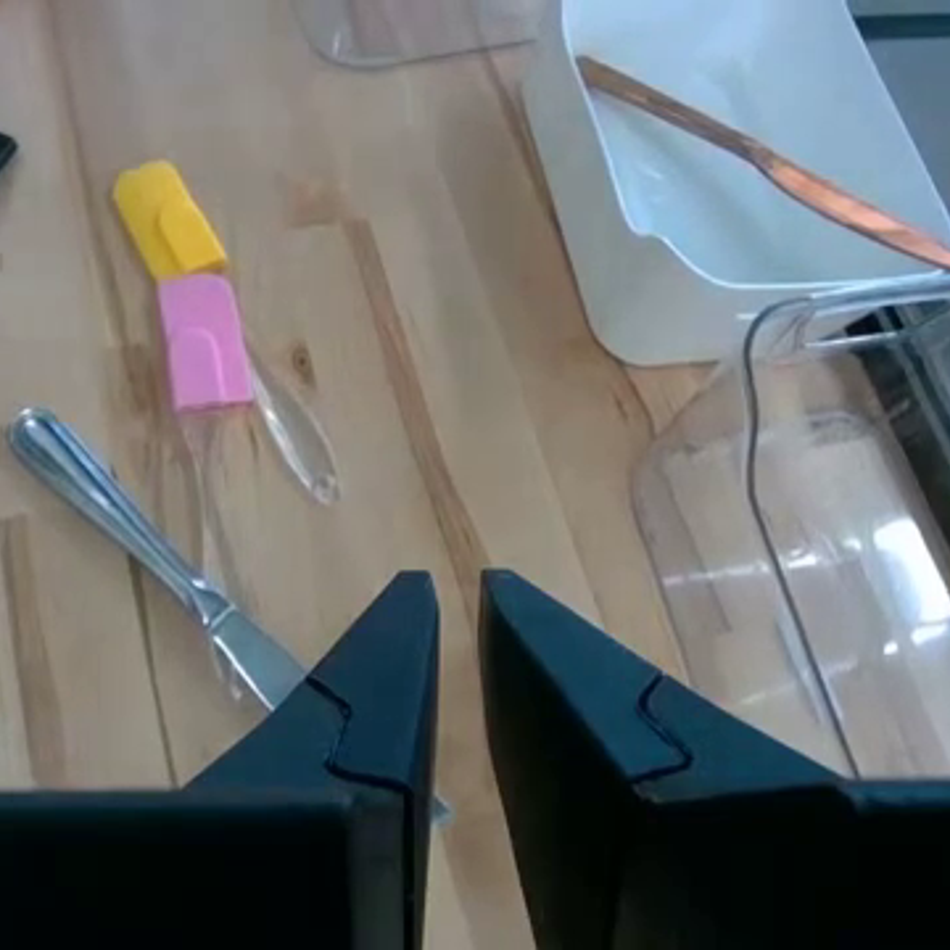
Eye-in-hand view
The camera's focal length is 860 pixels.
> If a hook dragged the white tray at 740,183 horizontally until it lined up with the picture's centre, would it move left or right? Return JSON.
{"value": "left"}
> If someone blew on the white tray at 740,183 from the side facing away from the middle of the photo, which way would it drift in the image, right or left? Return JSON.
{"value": "left"}
